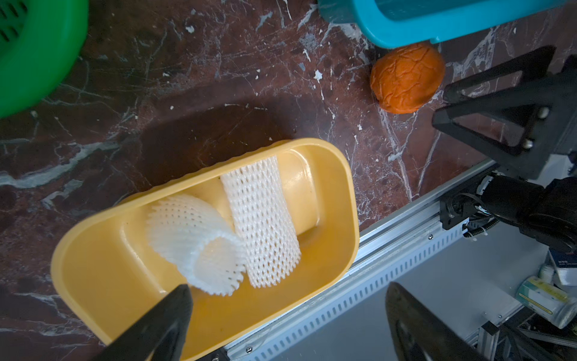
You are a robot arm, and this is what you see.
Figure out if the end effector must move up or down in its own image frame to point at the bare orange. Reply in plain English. Needs to go up.
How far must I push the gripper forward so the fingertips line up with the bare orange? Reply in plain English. Looks like 15.9cm.
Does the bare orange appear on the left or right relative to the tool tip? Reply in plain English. The bare orange? right.
